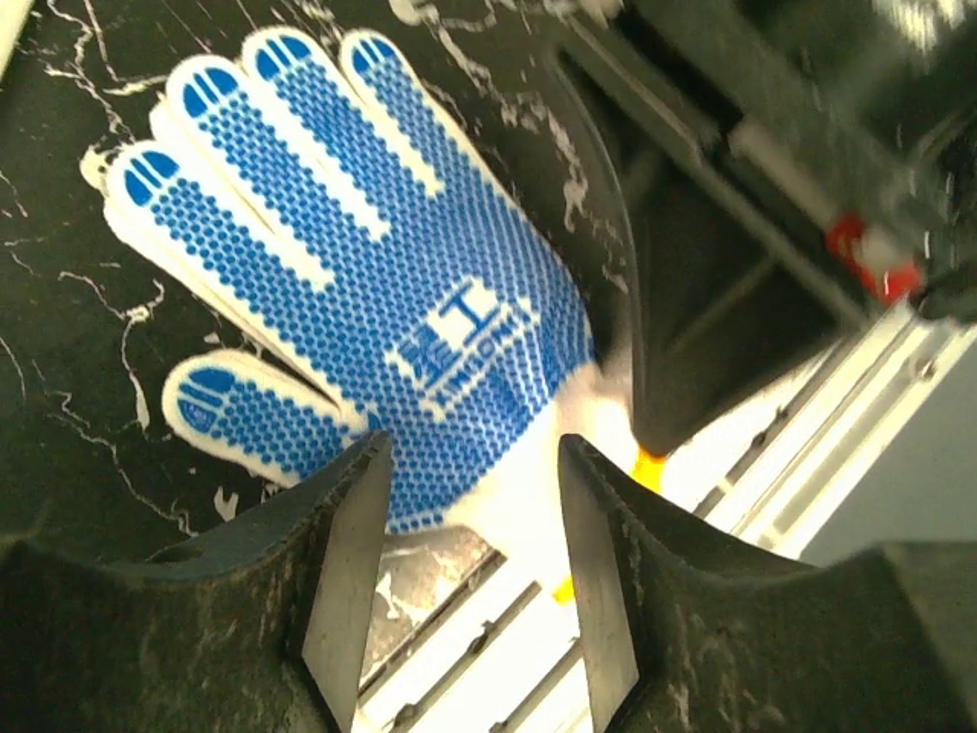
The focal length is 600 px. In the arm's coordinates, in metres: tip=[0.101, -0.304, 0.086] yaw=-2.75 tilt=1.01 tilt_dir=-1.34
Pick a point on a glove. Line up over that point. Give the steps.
Glove: at (310, 194)
Going straight down, the gripper lands at: (432, 445)
Gap right in the picture ≈ -0.044 m
Gap up in the picture ≈ 0.086 m
Picture right, in the arm's axes = (cos(yaw), sin(yaw)) = (cos(-2.75), sin(-2.75)) = (-0.924, -0.382)
Picture up, in the arm's axes = (-sin(yaw), cos(yaw)) = (0.382, -0.924)
Move = gap right * picture right + gap up * picture up = -0.044 * (-0.924, -0.382) + 0.086 * (0.382, -0.924) = (0.074, -0.063) m
Target = tip + move = (0.101, -0.304) + (0.074, -0.063) = (0.175, -0.367) m
Distance to move = sqrt(0.074^2 + (-0.063)^2) = 0.097 m
Lined up already (within 0.02 m)? 0.097 >= 0.02, so no
